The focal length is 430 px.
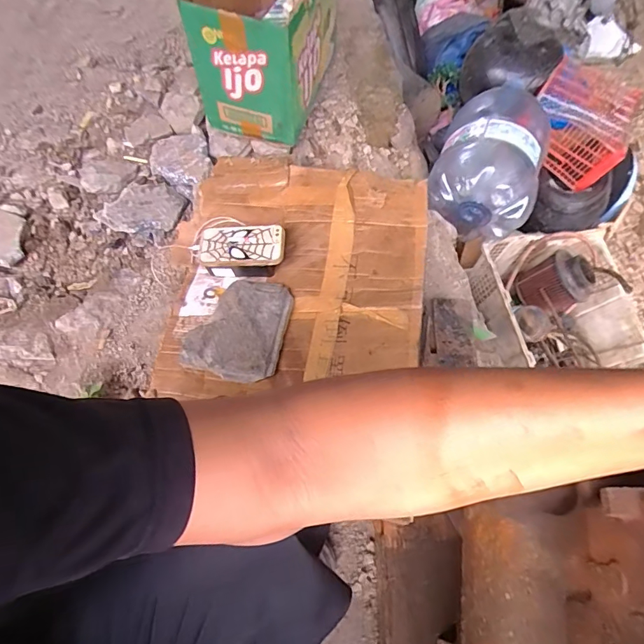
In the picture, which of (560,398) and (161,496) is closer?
(161,496)

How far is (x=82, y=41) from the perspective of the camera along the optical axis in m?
1.010

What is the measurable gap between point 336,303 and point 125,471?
1.932ft

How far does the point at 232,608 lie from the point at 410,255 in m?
0.630

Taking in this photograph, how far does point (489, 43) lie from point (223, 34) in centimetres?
81.2

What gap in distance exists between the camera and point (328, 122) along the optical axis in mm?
1051

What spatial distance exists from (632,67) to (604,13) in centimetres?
56.5

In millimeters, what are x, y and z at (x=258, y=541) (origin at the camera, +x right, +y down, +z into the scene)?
(-38, 130, 254)

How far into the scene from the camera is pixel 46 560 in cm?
18.7

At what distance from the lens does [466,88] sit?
124.2 cm

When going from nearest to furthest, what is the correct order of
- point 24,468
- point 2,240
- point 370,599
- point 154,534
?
point 24,468 < point 154,534 < point 370,599 < point 2,240

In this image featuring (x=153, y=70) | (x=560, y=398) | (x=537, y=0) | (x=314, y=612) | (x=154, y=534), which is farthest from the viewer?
(x=537, y=0)

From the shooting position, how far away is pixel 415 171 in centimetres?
112.9

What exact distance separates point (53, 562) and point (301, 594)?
7.12 inches

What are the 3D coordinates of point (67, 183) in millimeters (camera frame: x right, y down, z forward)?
(-517, -282, 875)

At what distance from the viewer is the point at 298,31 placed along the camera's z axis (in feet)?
2.468

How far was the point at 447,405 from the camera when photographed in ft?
0.782

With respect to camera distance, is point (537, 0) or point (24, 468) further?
point (537, 0)

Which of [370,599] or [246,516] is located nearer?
[246,516]

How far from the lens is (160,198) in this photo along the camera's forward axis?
0.890 metres

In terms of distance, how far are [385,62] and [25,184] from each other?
2.985 feet

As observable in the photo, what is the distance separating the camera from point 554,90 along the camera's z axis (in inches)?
47.90

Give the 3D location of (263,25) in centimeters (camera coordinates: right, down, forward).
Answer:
(-9.9, -49.6, 72.0)
